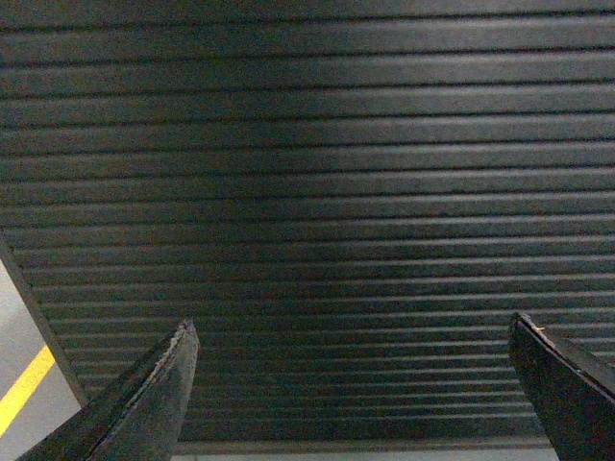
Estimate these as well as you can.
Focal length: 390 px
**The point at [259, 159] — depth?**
Depth: 0.313 m.

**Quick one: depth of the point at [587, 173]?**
Roughly 0.323 m from the viewpoint.

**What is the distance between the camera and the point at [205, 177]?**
It's roughly 0.321 m from the lens.

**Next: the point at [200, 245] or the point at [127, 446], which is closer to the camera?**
Pretty sure it's the point at [127, 446].

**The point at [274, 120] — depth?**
Roughly 0.301 m.

